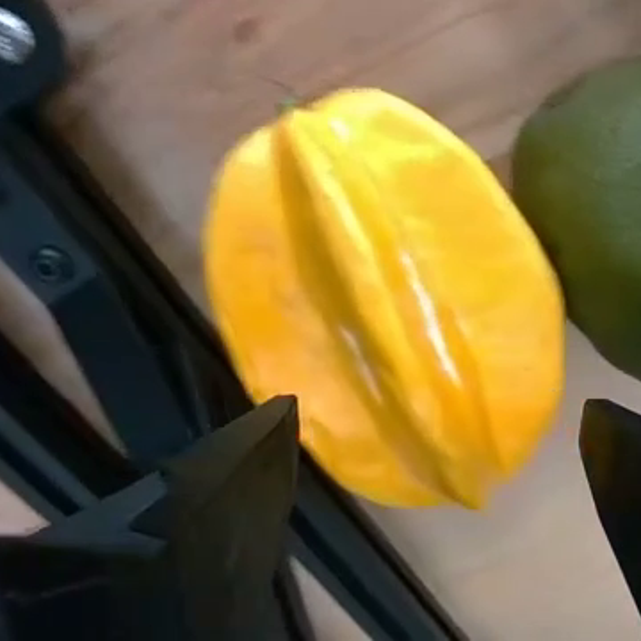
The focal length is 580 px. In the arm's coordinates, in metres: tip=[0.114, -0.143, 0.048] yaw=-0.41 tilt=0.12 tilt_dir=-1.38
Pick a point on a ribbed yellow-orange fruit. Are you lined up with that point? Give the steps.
Ribbed yellow-orange fruit: at (387, 292)
Going straight down, the gripper lands at: (438, 370)
Offset right in the image ~ -0.011 m
Offset up in the image ~ 0.017 m
Image right, in the arm's axes = (cos(yaw), sin(yaw)) = (cos(-0.41), sin(-0.41)) = (0.917, -0.399)
Image up, in the arm's axes = (-sin(yaw), cos(yaw)) = (0.399, 0.917)
Move = offset right * image right + offset up * image up = -0.011 * (0.917, -0.399) + 0.017 * (0.399, 0.917) = (-0.003, 0.020) m
New position = tip + move = (0.114, -0.143) + (-0.003, 0.020) = (0.111, -0.123) m
Length of the move = sqrt((-0.003)**2 + 0.020**2) = 0.02022 m
Lined up (within 0.02 m)? 0.02022 >= 0.02, so no
